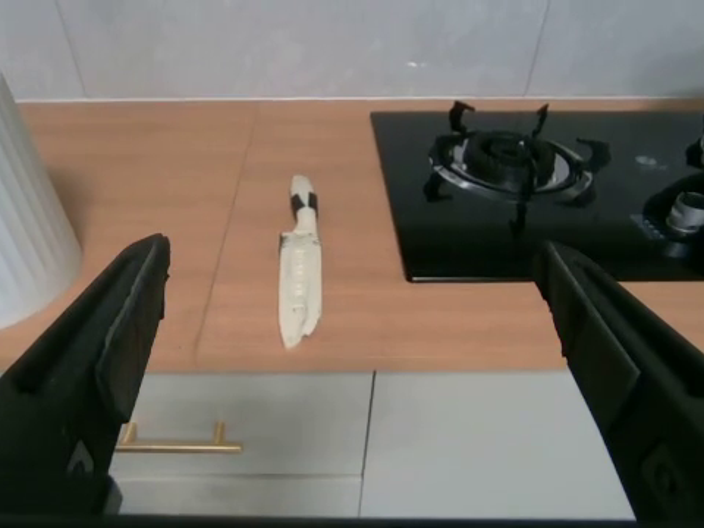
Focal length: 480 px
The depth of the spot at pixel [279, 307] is 43.7 cm.
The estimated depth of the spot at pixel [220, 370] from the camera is 40.2 cm.
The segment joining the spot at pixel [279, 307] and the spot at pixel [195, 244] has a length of 13.6 cm.
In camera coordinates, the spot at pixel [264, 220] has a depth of 54.2 cm.
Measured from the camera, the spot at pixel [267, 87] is 83.6 cm away.
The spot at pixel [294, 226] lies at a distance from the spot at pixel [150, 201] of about 18.1 cm.
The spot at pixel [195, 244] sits 50.4 cm from the camera.
